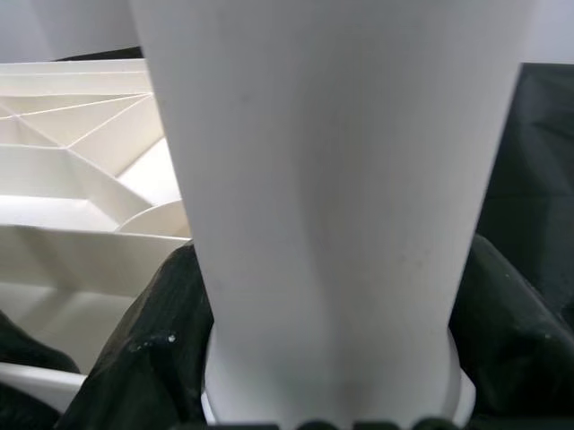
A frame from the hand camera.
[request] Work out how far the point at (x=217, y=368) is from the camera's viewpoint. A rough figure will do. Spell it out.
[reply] six centimetres
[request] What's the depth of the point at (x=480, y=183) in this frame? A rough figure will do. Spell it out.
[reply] five centimetres
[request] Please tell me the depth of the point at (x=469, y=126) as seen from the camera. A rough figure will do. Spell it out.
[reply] five centimetres
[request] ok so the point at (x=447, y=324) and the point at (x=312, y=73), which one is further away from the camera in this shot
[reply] the point at (x=447, y=324)
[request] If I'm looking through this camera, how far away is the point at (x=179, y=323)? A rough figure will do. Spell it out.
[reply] six centimetres
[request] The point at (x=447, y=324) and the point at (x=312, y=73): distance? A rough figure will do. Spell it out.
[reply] five centimetres
